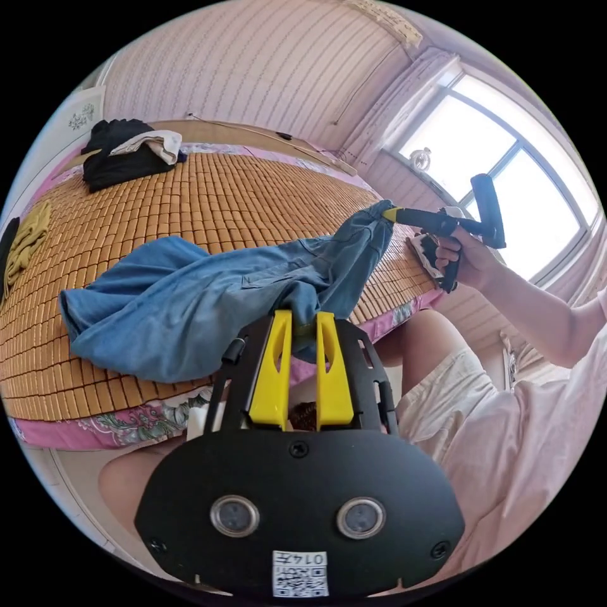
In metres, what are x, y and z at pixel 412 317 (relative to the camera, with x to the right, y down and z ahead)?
(0.348, 0.029, 0.527)

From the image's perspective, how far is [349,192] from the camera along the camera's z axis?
0.86 meters

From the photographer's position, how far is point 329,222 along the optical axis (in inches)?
21.67

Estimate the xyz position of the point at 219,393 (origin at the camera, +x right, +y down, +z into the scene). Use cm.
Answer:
(-3.8, 3.6, 6.6)

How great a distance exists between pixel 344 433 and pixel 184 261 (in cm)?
31.0

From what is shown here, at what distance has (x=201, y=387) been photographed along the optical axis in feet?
0.64

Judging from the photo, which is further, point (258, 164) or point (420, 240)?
point (420, 240)

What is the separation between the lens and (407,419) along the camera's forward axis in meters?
0.28

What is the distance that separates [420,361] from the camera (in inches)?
15.00

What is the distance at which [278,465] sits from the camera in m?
0.04

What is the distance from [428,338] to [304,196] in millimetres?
620

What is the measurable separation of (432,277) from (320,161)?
1.07 metres

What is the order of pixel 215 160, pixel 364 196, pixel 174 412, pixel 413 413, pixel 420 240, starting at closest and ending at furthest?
pixel 174 412, pixel 413 413, pixel 215 160, pixel 420 240, pixel 364 196

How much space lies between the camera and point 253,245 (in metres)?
0.35

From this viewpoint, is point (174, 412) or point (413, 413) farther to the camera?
point (413, 413)

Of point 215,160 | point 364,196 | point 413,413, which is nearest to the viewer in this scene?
point 413,413

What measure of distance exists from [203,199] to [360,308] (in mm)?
476

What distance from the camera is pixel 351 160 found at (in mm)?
1471

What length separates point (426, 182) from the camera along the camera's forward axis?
1.17 m

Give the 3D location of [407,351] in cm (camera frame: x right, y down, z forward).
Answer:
(29.5, 12.4, 46.6)

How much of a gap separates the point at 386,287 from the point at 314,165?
90.9 centimetres

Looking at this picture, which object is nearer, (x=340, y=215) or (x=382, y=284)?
(x=382, y=284)
